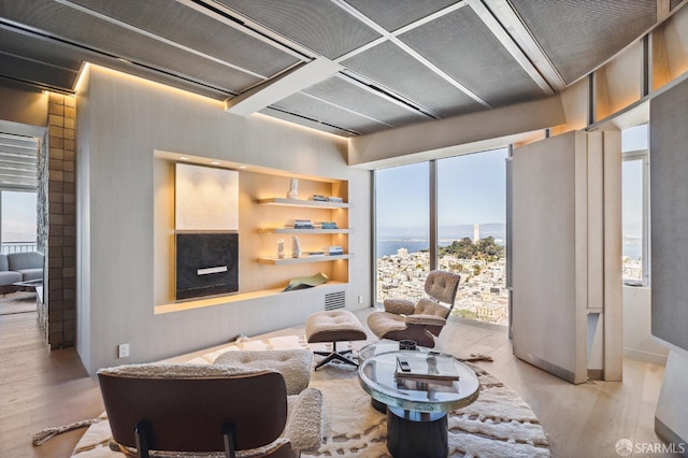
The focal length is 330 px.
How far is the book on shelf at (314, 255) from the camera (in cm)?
526.4
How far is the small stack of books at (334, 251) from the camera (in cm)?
532.4
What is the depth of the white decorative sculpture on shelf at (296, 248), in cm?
485.5
